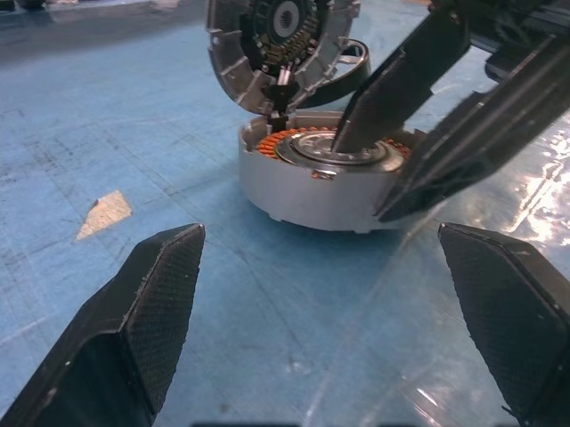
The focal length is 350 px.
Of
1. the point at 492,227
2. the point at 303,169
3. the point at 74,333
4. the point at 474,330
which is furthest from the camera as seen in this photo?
the point at 492,227

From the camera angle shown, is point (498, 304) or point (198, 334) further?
point (198, 334)

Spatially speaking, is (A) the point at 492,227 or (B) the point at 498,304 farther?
(A) the point at 492,227

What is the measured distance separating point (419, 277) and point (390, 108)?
0.232ft

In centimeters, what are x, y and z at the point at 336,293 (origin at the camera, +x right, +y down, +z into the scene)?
(2.0, 3.1, 13.7)

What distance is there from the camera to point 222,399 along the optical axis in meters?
0.11

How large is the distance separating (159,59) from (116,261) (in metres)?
0.28

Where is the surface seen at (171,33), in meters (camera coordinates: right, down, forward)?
(-0.143, -0.228, 0.433)

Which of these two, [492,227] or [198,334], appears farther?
[492,227]

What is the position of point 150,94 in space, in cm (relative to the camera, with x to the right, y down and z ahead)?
(-11.2, -10.0, 28.8)

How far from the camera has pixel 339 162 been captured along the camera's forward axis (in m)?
0.15

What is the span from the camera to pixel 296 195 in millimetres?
138

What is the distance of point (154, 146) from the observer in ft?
0.74

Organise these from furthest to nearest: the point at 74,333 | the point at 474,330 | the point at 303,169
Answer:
the point at 303,169
the point at 474,330
the point at 74,333

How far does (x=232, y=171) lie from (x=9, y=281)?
0.380ft

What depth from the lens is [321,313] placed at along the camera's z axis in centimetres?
13.0

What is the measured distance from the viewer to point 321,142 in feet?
0.54

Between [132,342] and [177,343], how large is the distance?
0.02 m

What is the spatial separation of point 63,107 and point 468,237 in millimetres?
301

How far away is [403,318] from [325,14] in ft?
0.44

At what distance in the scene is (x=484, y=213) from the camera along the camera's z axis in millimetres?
173

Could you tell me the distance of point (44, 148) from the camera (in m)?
0.23

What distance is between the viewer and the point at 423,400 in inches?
4.20
